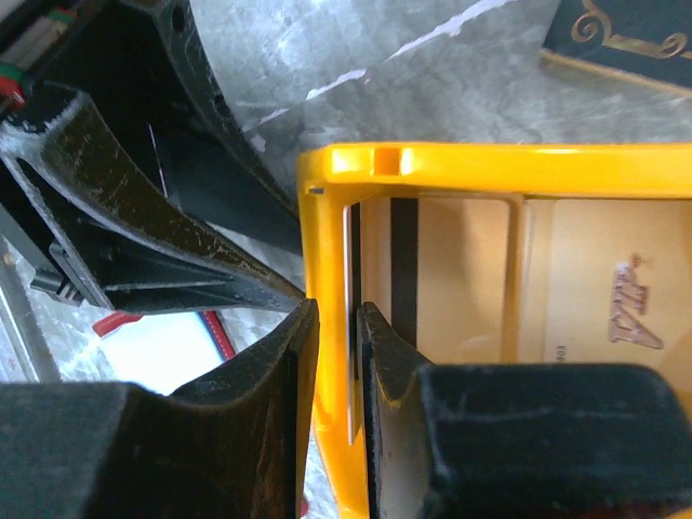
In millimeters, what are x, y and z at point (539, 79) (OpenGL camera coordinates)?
(68, 65, -154)

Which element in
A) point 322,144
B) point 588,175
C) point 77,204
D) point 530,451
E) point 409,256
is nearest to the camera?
point 530,451

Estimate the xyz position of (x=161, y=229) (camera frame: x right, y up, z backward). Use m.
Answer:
(-0.060, 0.008, -0.132)

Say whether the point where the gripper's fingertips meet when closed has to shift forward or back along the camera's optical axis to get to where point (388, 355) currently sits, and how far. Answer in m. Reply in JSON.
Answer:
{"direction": "back", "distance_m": 0.056}

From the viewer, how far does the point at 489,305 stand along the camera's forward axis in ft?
0.531

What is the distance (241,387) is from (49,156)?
0.070m

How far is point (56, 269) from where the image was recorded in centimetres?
15.1

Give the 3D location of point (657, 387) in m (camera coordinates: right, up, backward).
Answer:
(0.025, -0.011, -0.034)

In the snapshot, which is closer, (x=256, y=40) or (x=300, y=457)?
(x=300, y=457)

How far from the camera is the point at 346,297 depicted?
0.505 ft

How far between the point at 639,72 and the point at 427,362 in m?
0.119

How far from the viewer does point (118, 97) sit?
13.6 cm

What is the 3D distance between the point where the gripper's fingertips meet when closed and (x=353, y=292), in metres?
0.008

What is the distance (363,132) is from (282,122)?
0.138ft

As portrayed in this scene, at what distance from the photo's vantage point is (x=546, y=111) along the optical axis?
15.6 centimetres

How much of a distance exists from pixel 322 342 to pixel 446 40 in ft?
0.410

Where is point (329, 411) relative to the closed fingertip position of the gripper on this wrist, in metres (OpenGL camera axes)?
(-0.006, -0.042, -0.012)

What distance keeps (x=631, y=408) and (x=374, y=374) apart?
5.6cm

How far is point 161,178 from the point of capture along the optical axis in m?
0.177

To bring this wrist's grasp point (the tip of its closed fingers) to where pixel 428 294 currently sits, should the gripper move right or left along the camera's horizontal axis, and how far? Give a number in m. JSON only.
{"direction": "right", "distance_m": 0.033}

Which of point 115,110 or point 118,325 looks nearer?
point 115,110

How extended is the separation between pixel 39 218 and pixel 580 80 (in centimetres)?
18.8

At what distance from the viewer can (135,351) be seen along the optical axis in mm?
272

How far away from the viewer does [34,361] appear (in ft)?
1.150

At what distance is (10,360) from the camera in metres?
0.365

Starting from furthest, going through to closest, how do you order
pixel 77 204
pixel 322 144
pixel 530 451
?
pixel 322 144, pixel 77 204, pixel 530 451

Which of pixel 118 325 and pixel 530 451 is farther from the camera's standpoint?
pixel 118 325
